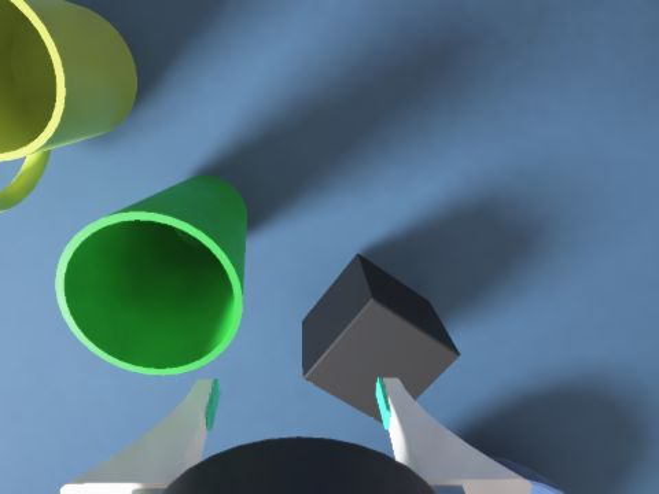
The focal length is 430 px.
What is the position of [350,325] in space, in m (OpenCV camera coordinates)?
(0.011, 0.042, 0.227)

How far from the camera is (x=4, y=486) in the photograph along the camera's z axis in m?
0.337

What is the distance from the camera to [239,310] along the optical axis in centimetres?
16.6

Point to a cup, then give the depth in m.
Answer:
(159, 279), 0.224 m

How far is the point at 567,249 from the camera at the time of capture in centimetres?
28.9

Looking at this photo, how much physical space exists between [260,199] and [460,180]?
0.124 m

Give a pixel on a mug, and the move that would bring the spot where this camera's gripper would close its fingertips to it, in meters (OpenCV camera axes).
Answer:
[4, 81], offset (-0.160, -0.141, 0.053)

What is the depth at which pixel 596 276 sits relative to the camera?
0.299 meters

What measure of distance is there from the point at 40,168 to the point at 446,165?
23.2 cm

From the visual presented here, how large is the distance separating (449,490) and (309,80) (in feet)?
0.678

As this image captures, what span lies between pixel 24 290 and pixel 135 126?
13.8cm

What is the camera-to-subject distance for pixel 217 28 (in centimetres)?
22.6

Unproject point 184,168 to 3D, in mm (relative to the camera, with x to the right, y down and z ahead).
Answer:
(-88, -48, 252)

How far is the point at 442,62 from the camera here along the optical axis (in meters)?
0.241

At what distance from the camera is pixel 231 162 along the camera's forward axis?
0.253 m

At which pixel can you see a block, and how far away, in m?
(372, 338), 0.231 m

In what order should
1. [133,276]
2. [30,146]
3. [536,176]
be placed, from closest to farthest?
1. [30,146]
2. [133,276]
3. [536,176]

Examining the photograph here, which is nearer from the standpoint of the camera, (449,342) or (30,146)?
(30,146)

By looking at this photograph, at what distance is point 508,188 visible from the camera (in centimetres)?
27.1

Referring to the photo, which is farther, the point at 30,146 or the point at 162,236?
the point at 162,236
